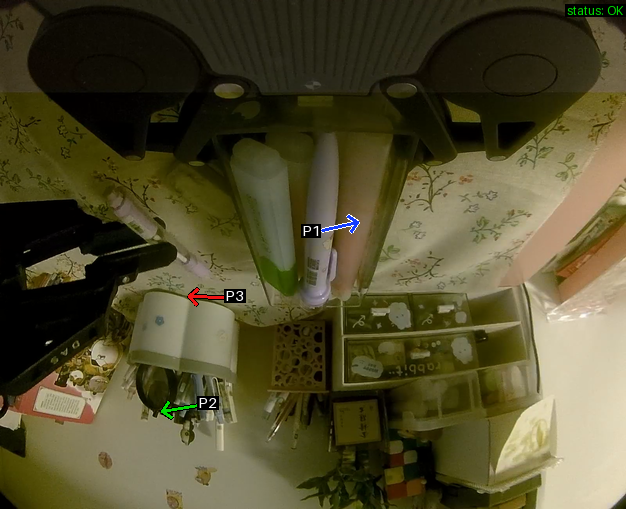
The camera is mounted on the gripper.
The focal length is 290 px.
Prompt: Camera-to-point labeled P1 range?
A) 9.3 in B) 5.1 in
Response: B

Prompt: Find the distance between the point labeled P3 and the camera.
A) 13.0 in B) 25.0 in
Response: A

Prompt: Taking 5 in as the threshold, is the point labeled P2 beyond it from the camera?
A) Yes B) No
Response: A

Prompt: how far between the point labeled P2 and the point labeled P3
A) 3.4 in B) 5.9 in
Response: B

